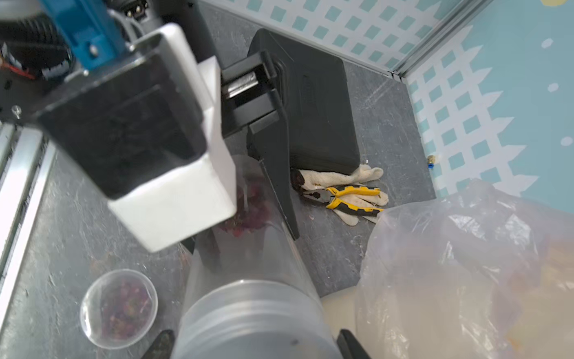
Q: How far apart, point to point, are the spot at (5, 61) and the spot at (257, 74)?
a. 394 mm
b. 627 mm
c. 248 mm
A: a.
Q: Range to the spot at (449, 237)?
a. 97 mm
b. 190 mm
A: b.
Q: How far away from the viewer does the spot at (27, 63) sit?
a. 316 mm
b. 85 mm
c. 164 mm
A: a.
Q: depth of the spot at (541, 21) relative to the spot at (5, 61), how much more
a. 272 mm
b. 189 mm
c. 132 mm
A: a.
Q: Distance between the spot at (428, 273) and the spot at (449, 237) please
a. 51 mm
b. 13 mm
c. 26 mm
d. 102 mm
A: c.
Q: Is the spot at (428, 273) located more distant from the camera compared to the spot at (541, 191)?
a. No
b. Yes
A: a.
Q: Calculate the distance from the spot at (27, 63) to the spot at (541, 21).
a. 199 mm
b. 857 mm
c. 413 mm
d. 96 mm
A: b.
